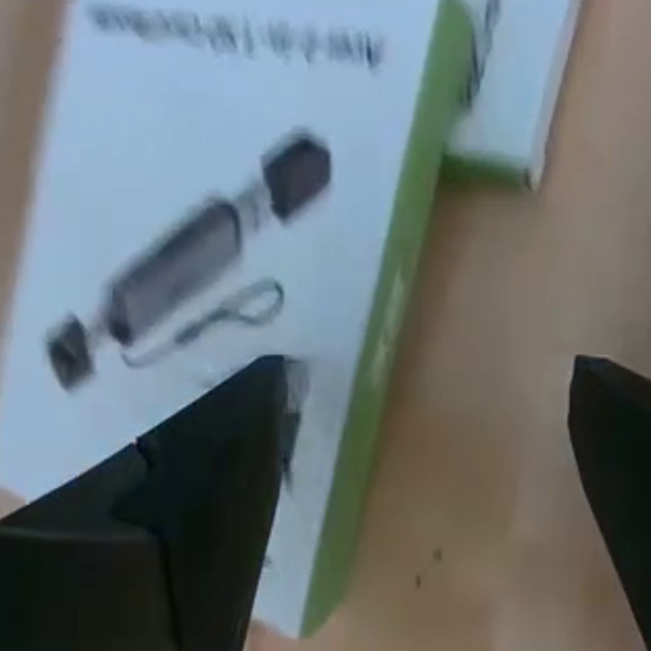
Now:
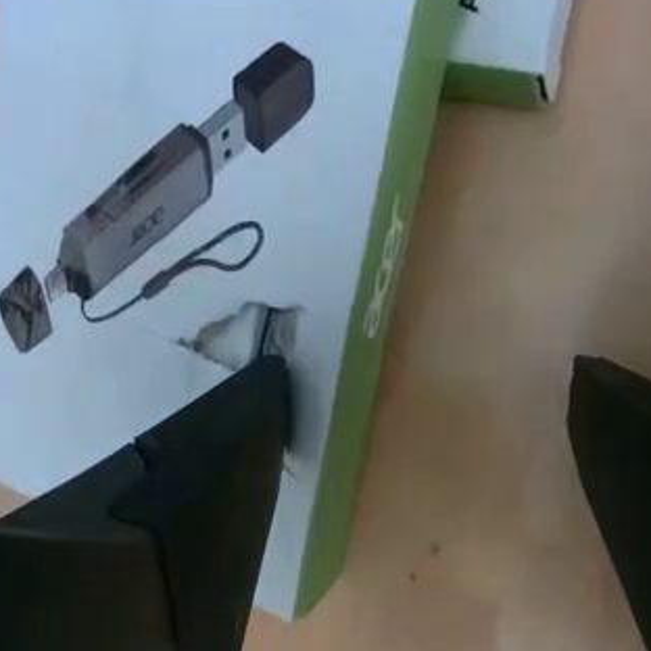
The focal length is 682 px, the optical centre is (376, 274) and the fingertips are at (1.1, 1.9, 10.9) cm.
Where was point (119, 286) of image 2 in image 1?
[157, 336]
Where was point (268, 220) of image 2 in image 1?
[287, 281]
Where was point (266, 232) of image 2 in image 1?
[285, 293]
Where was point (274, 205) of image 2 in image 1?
[293, 269]
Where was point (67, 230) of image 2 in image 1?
[109, 285]
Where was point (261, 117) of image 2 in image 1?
[284, 192]
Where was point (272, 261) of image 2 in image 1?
[291, 319]
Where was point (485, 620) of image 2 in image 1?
[483, 624]
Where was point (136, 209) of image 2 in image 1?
[173, 267]
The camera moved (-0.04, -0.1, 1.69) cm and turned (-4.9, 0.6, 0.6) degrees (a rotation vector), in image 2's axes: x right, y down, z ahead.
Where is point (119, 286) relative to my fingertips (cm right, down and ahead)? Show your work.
In image 1: (157, 336)
Lens distortion: small
Corrected for the turn = (157, 336) rotated by (4.9, -0.6, -0.6) degrees = (150, 280)
Parallax in x = 150 − 119 = 31 px
Pixels from centre = 150 − 376 = -226 px
Depth = (focal length × move right − pixels from centre × move ahead) / parallax = (682 × (-0.04) − (-226) × 1.69) / 31 = (-27.28 − (-381.94)) / 31 = 354.66 / 31 = 11.4 cm
Right of the camera = (x − centre x) × depth / focal length = (119 − 376) × 11.4 / 682 = -4.3 cm
Down from the camera = (y − centre y) × depth / focal length = (286 − 274) × 11.4 / 682 = 0.2 cm
Offset = (right, down, depth) − fingertips = (-4.3, 0.2, 11.4) − (1.1, 1.9, 10.9) = (-5.4, -1.7, 0.5) cm
Between the fingers? no
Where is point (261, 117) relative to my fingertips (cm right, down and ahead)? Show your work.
In image 1: (284, 192)
Lens distortion: small
Corrected for the turn = (284, 192) rotated by (4.9, -0.6, -0.6) degrees = (274, 133)
Parallax in y = 133 − 117 = 16 px
Pixels from centre = 133 − 274 = -141 px
Depth = (focal length × move down − pixels from centre × move ahead) / parallax = (682 × (-0.1) − (-141) × 1.69) / 16 = (-68.2 − (-238.29)) / 16 = 170.09 / 16 = 10.6 cm
Right of the camera = (x − centre x) × depth / focal length = (261 − 376) × 10.6 / 682 = -1.8 cm
Down from the camera = (y − centre y) × depth / focal length = (117 − 274) × 10.6 / 682 = -2.4 cm
Offset = (right, down, depth) − fingertips = (-1.8, -2.4, 10.6) − (1.1, 1.9, 10.9) = (-2.9, -4.3, -0.3) cm
Between the fingers? no
